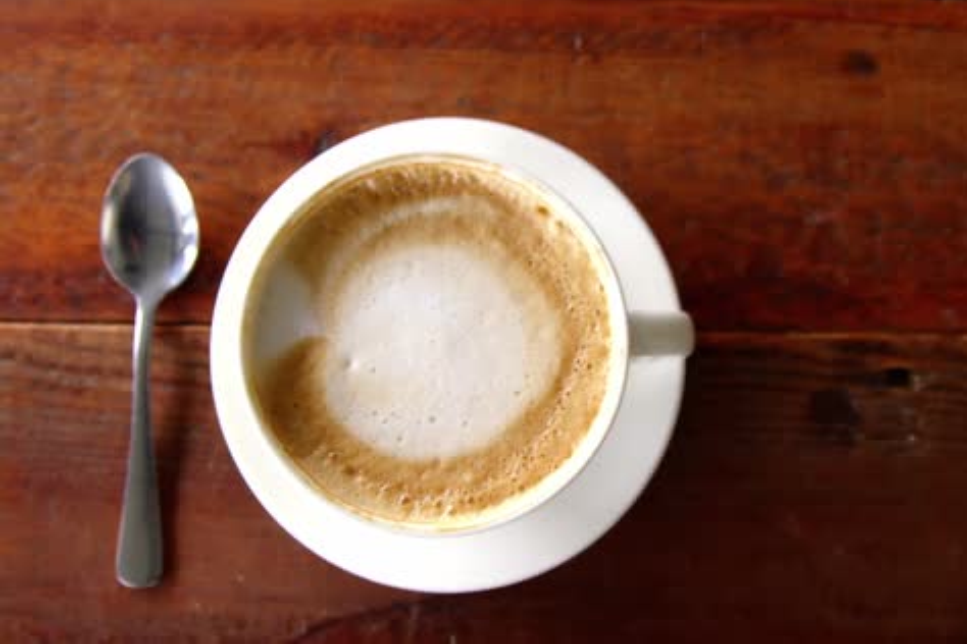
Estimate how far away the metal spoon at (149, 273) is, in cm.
43.1
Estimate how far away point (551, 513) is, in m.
0.40
